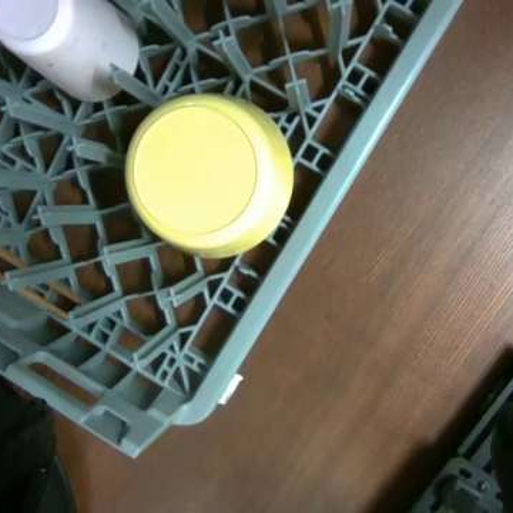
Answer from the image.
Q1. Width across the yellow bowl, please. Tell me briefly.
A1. 110 mm wide.

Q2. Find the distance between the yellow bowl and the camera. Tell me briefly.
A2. Estimated at 296 mm.

